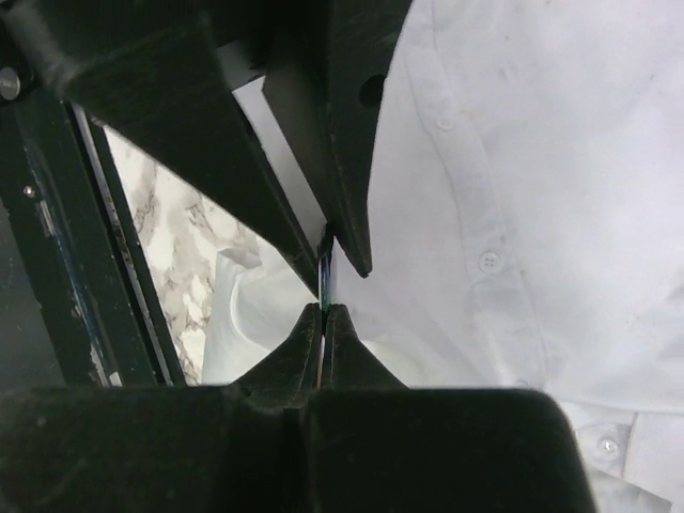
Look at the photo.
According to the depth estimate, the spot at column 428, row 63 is 259 mm from the camera.
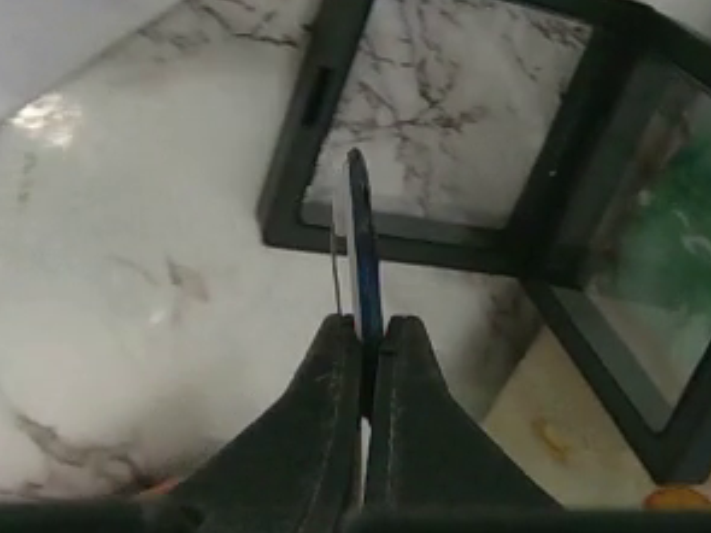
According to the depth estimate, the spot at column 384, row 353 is 125 mm from the camera.
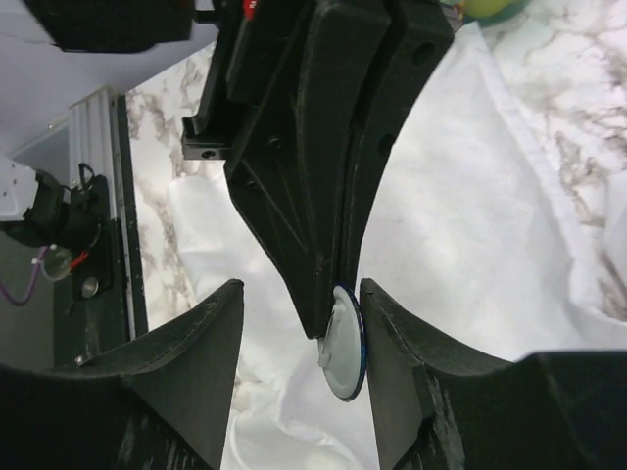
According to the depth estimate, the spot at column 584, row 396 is 32 mm from the camera.
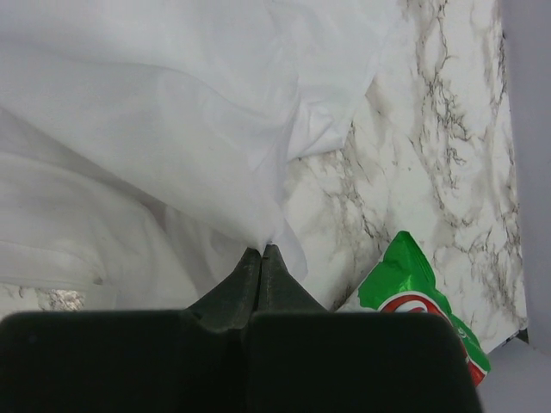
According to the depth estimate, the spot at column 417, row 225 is 379 mm from the camera.
